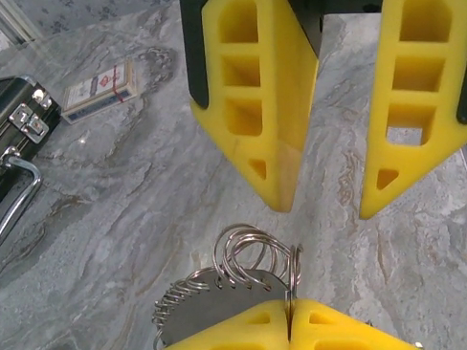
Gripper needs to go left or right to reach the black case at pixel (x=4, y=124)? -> Left
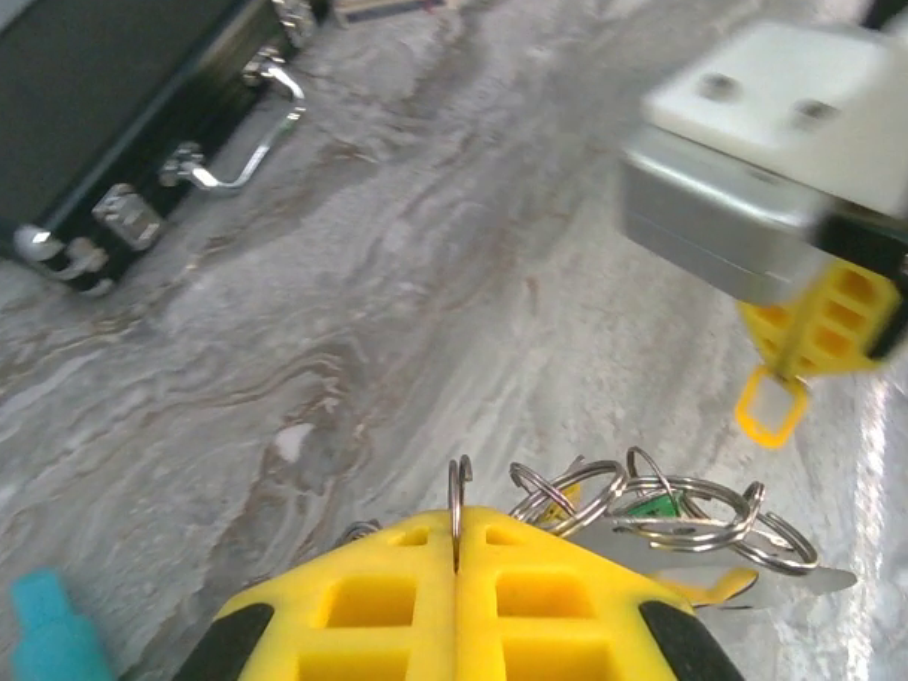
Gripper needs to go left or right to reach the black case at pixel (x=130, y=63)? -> Left
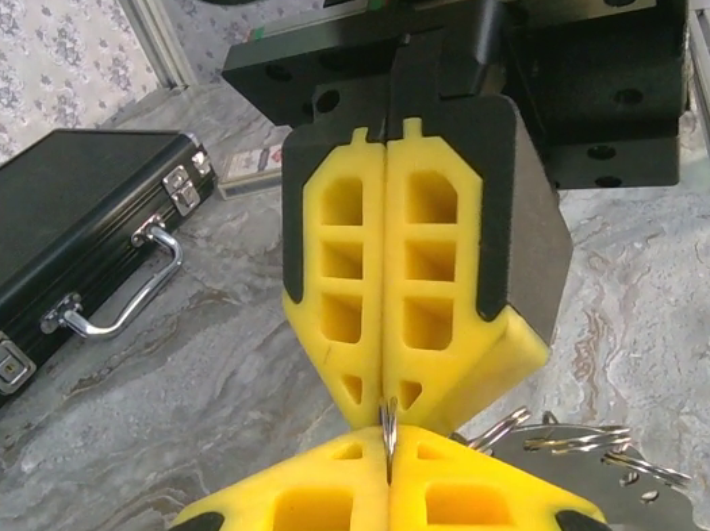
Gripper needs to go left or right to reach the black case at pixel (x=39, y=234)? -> Left
